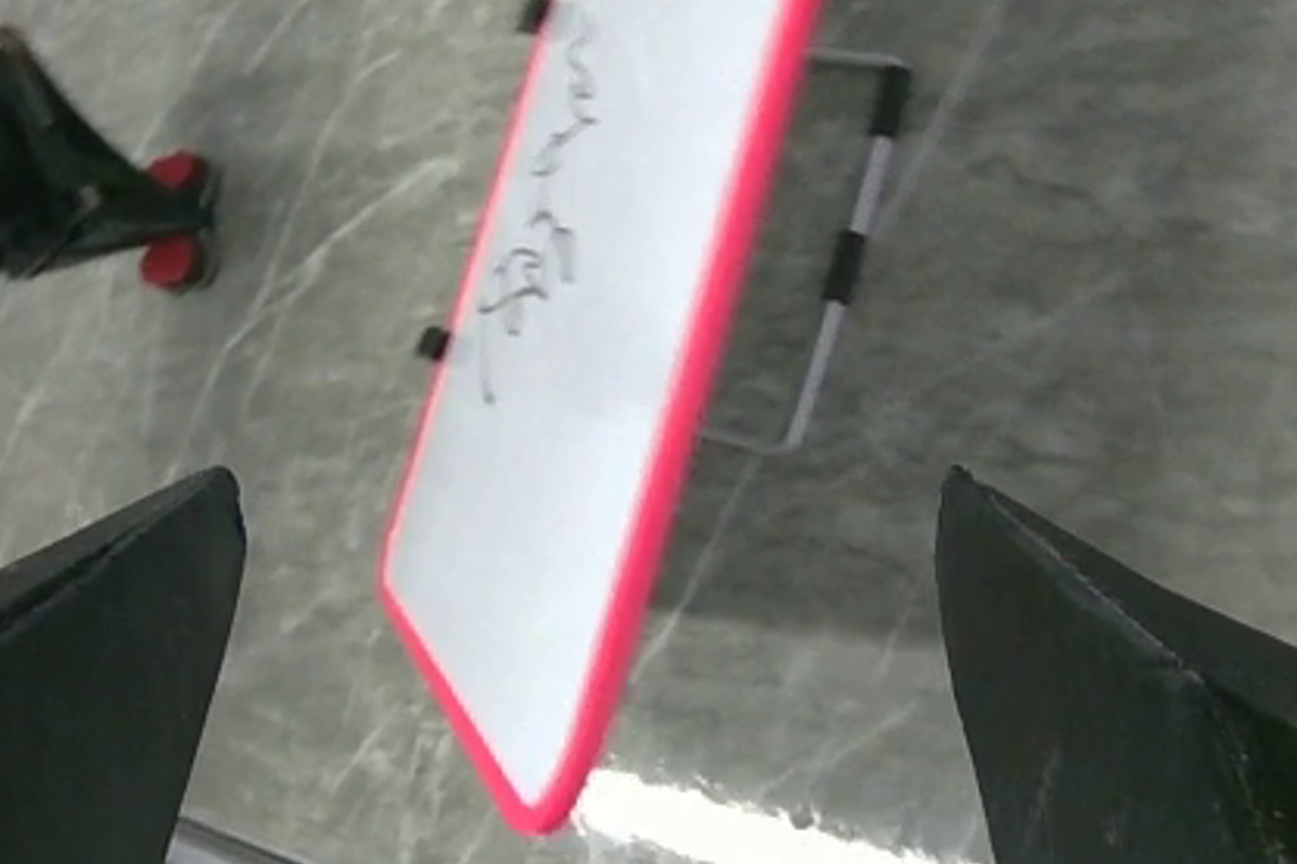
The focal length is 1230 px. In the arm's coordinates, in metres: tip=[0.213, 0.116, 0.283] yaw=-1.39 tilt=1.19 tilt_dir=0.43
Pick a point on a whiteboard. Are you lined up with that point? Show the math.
Whiteboard: at (678, 138)
Where the gripper would land if lowered vertically: (1092, 590)
Error right in the picture ≈ -0.050 m
Error up in the picture ≈ 0.100 m
Picture right, in the arm's axes = (cos(yaw), sin(yaw)) = (cos(-1.39), sin(-1.39)) = (0.180, -0.984)
Picture up, in the arm's axes = (-sin(yaw), cos(yaw)) = (0.984, 0.180)
Move = error right * picture right + error up * picture up = -0.050 * (0.180, -0.984) + 0.100 * (0.984, 0.180) = (0.089, 0.067) m
Goal = tip + move = (0.213, 0.116) + (0.089, 0.067) = (0.302, 0.183) m
Length of the move = sqrt(0.089^2 + 0.067^2) = 0.111 m
Lined up (within 0.02 m)? 0.111 >= 0.02, so no
